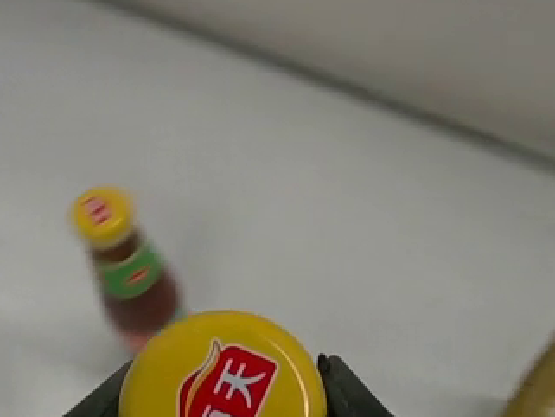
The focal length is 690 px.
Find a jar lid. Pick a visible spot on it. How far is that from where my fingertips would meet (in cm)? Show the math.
Where the fingertips would meet: pixel (237, 373), depth ~ 14.9 cm
Jar lid: pixel (220, 400), depth ~ 10.8 cm
Ahead = object depth - fingertip depth = 10.8 - 14.9 = -4.1 cm
Right of the fingertips ~ -0.1 cm
Down from the fingertips ~ -0.1 cm
Total distance = sqrt(ahead**2 + right**2 + down**2) = sqrt((-4.1)**2 + (-0.1)**2 + (-0.1)**2) = 4.1 cm
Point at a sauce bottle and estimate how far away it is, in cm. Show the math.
Location: (140, 293)
Edge pixels: (98, 279), (153, 249)
Size in the image = sqrt((153 - 98)**2 + (279 - 249)**2) = 63 px
True size ~ 3.6 cm
Distance from the camera = focal length * true size / size in the image = 690 * 3.6 / 63 = 39.4 cm
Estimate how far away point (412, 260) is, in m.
0.553
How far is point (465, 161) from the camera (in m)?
0.596
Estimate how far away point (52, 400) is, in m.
0.516
